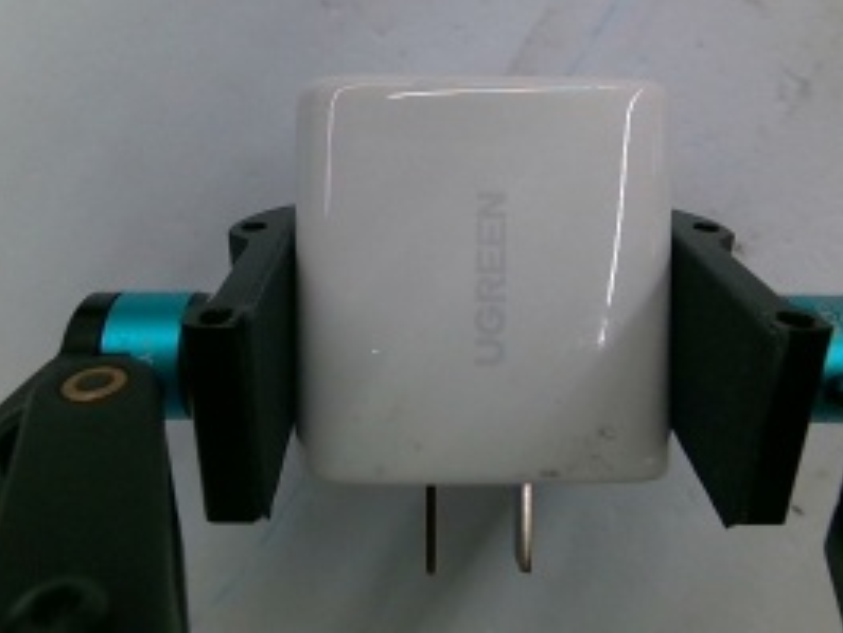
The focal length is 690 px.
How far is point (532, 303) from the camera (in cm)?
9.2
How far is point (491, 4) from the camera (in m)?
0.121
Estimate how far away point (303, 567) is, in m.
0.115
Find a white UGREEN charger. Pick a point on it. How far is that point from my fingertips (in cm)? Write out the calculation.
Where the fingertips would meet: at (473, 290), depth ≈ 11.2 cm
White UGREEN charger: at (481, 182), depth ≈ 9.1 cm
Ahead = object depth − fingertip depth = 9.1 − 11.2 = -2.1 cm
Right of the fingertips ≈ -0.1 cm
Down from the fingertips ≈ -1.5 cm
Total distance = √(ahead² + right² + down²) = √((-2.1)² + (-0.1)² + (-1.5)²) = 2.6 cm
